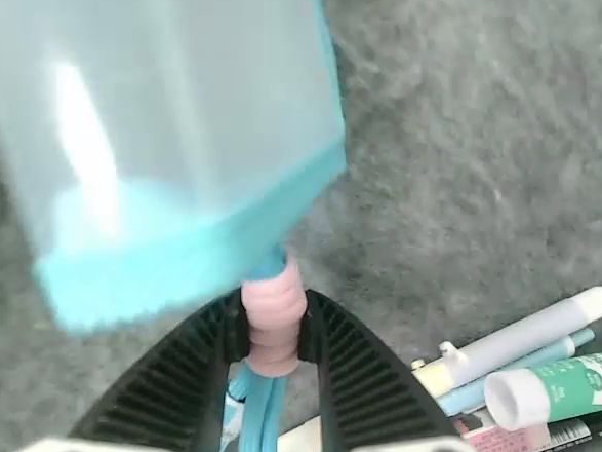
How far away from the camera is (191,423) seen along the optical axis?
0.281ft

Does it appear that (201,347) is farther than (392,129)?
No

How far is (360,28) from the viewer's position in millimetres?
173

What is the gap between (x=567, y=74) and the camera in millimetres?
182

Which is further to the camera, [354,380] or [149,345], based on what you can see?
[149,345]

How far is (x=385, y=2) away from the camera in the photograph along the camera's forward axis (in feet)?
0.567

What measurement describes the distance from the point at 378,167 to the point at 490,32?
0.067 meters

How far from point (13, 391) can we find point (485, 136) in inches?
8.07

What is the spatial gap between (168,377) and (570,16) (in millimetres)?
194

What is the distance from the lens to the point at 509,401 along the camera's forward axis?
0.168 metres

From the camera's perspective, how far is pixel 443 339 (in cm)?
18.3

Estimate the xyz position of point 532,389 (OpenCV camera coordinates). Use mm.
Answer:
(83, 59, 165)

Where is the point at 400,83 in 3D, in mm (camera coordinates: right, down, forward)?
(38, -54, 176)

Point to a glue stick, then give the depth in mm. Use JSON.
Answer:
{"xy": [563, 386], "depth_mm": 166}

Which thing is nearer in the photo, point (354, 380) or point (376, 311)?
point (354, 380)

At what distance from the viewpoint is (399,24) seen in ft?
0.571

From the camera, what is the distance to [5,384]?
0.576 ft
